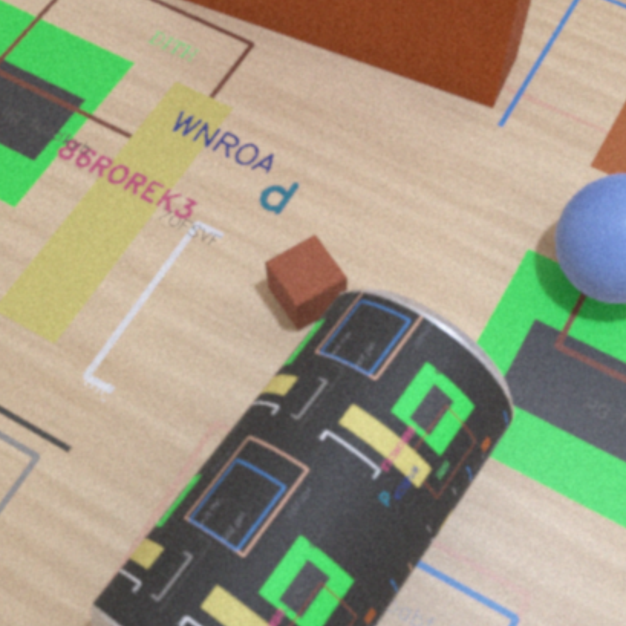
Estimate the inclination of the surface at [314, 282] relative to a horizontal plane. 0 deg
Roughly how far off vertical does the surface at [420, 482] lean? 45 deg
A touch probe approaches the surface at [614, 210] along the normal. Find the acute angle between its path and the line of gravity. 21 deg
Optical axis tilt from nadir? 26 deg
